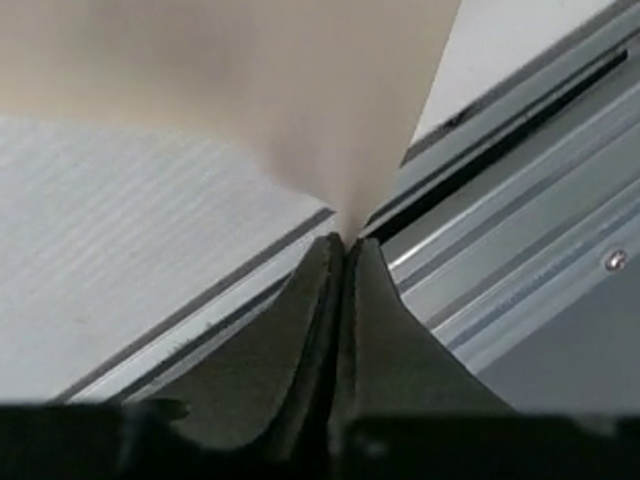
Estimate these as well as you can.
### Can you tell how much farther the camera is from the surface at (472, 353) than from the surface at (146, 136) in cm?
About 12.6 centimeters

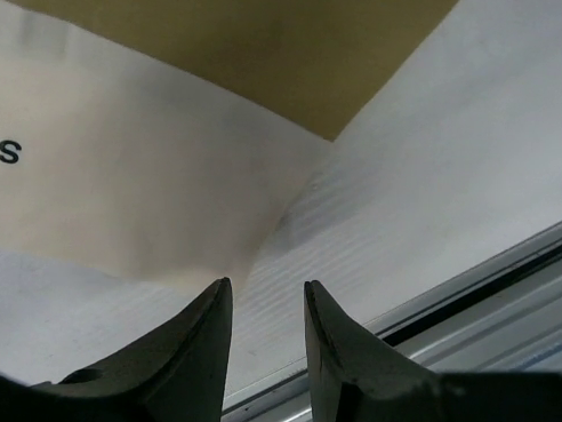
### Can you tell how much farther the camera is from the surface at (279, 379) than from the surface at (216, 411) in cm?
About 9.9 centimeters

